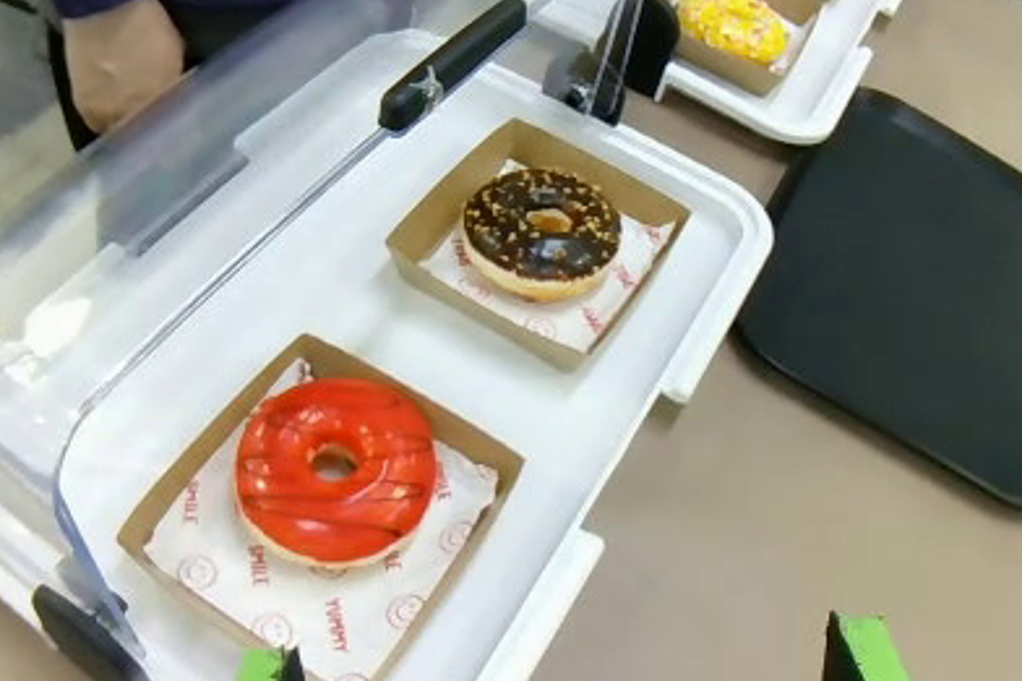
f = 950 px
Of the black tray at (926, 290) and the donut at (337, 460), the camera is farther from the black tray.
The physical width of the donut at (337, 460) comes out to 9.1 centimeters.
